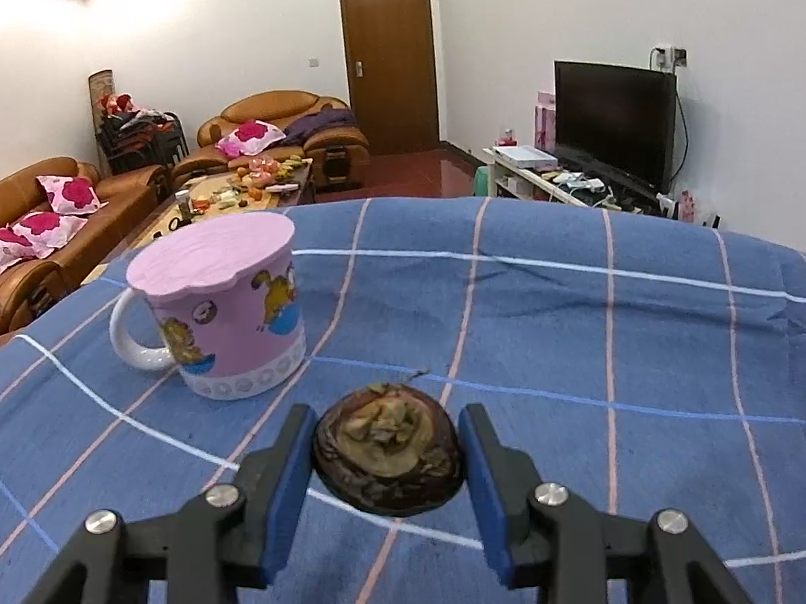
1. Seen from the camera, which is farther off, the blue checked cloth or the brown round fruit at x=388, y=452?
the blue checked cloth
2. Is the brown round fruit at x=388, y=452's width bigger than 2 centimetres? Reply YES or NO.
YES
